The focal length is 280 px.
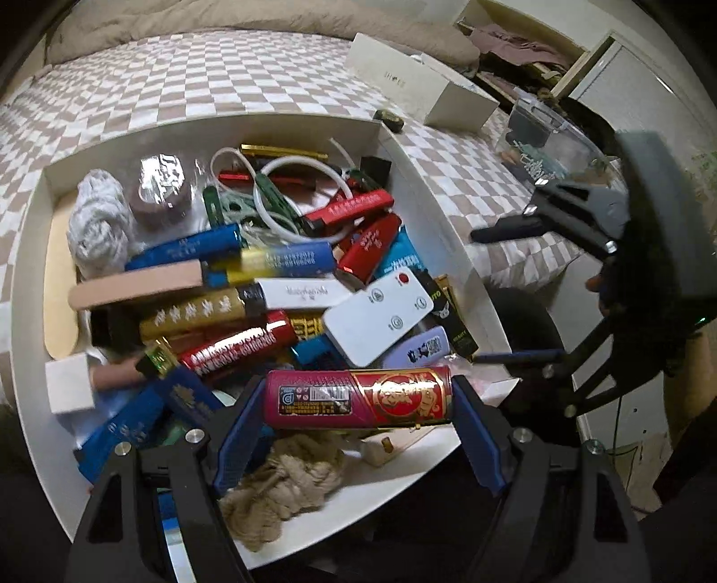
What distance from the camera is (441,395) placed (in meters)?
0.10

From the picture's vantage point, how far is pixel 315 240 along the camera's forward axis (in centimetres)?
17.4

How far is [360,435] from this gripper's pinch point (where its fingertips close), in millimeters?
52

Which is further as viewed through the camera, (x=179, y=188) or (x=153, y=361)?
(x=179, y=188)

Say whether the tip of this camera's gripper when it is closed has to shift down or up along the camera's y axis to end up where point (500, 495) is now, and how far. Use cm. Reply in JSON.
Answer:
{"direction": "down", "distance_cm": 1.7}

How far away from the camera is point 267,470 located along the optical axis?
0.12 metres

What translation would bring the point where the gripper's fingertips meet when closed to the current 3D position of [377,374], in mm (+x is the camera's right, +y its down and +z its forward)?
(9, -7, -18)

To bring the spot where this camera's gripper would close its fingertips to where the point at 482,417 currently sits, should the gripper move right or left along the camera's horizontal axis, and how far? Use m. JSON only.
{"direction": "right", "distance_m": 0.043}

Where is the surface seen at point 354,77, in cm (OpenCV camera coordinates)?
(-0.4, -52.6, 47.0)

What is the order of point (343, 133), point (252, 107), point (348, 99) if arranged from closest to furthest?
point (343, 133) → point (252, 107) → point (348, 99)

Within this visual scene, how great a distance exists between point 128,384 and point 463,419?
15.7cm

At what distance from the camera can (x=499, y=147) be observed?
525 mm

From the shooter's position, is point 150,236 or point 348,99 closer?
point 150,236

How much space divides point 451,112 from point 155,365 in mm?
610

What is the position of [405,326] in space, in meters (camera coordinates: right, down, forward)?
(0.032, 0.012, 0.173)

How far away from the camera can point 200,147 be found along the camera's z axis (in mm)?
158

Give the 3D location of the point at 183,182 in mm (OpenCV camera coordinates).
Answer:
(-113, -82, 141)

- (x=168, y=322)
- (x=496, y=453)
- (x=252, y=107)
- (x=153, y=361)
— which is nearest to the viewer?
(x=496, y=453)

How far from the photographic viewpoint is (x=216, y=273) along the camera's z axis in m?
0.14

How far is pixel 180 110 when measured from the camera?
226 millimetres

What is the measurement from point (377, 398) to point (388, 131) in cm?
23.3

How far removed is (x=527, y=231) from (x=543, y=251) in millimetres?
240

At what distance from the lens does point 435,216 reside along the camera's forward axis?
21.2 centimetres

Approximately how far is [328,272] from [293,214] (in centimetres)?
5.2

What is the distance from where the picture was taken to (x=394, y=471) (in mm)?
141

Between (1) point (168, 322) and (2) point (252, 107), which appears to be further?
(2) point (252, 107)

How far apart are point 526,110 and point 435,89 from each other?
9.14 inches
